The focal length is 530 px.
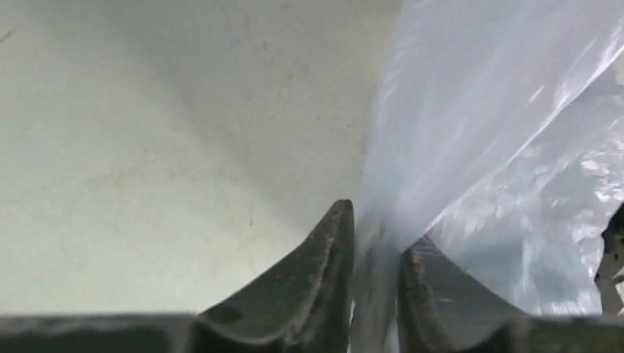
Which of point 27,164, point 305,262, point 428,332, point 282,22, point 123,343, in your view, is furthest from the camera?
point 282,22

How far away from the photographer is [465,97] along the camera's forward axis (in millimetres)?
137

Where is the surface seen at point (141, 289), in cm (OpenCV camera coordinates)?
(-9.4, 6.3, 31.2)

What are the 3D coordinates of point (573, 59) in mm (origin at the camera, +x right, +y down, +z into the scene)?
(72, -32, 136)

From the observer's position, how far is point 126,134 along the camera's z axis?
0.32m

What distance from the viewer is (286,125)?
36.9cm

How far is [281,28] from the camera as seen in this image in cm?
37.8

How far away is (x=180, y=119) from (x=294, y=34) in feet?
0.35

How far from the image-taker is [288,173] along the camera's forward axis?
365mm

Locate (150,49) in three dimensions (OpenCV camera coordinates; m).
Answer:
(-0.098, -0.078, 0.333)

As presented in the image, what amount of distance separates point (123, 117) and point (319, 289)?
262mm

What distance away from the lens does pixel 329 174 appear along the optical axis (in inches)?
14.91

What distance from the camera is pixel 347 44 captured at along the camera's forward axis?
1.323ft

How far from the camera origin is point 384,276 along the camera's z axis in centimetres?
11.7

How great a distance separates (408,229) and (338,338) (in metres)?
0.04

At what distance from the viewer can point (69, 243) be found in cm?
29.9

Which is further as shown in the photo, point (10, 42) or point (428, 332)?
point (10, 42)

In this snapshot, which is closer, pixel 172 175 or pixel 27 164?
pixel 27 164

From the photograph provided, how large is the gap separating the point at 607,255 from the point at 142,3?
0.47 meters

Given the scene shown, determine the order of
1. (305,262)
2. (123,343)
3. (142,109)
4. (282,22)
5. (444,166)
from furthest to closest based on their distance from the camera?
(282,22) → (142,109) → (444,166) → (305,262) → (123,343)

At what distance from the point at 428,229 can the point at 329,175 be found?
0.840 feet

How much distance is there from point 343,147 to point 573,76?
0.26 m

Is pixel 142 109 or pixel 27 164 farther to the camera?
pixel 142 109
